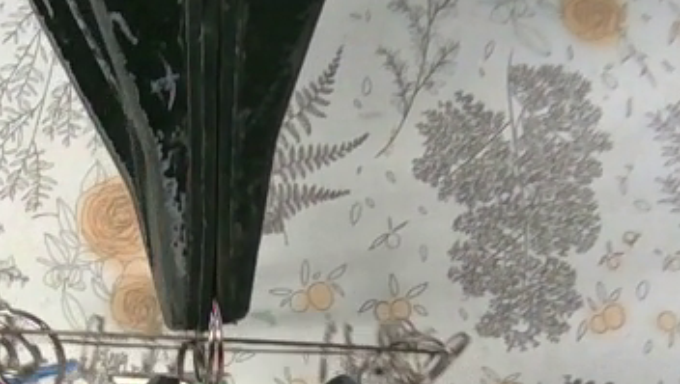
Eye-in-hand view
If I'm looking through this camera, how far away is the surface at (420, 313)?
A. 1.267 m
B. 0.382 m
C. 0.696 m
B. 0.382 m
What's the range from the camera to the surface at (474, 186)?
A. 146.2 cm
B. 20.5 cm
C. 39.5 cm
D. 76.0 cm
C. 39.5 cm
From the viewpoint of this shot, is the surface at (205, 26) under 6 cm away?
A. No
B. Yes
A. No
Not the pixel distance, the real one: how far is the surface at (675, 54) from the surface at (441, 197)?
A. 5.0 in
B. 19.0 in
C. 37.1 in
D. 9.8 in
A. 5.0 in
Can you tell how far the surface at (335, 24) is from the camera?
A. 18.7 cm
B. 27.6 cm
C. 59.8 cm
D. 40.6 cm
D. 40.6 cm
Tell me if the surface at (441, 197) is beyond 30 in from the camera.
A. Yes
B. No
B. No
